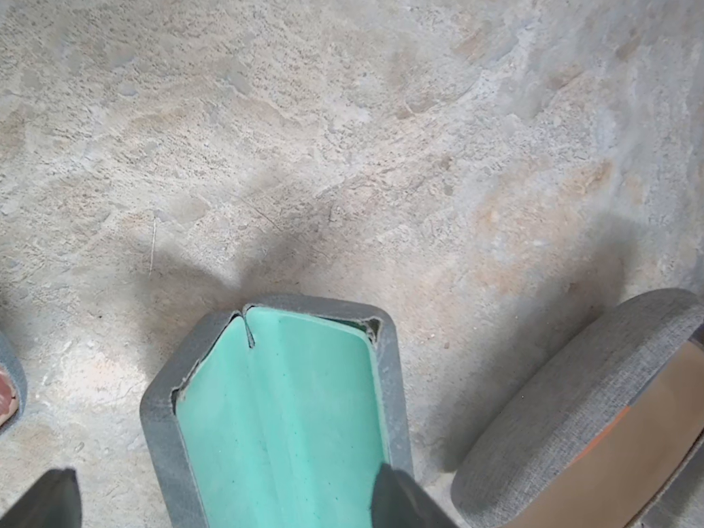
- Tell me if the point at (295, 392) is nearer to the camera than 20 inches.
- Yes
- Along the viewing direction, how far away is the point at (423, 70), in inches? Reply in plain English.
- The point at (423, 70) sits 8.7 inches from the camera.
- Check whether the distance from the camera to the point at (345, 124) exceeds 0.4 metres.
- No
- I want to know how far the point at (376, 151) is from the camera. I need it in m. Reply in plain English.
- The point at (376, 151) is at a depth of 0.220 metres.
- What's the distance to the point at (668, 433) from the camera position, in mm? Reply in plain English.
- From the viewpoint of this photo, the point at (668, 433) is 307 millimetres away.
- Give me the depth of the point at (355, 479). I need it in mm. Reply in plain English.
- Along the camera's viewing axis, the point at (355, 479) is 217 millimetres out.
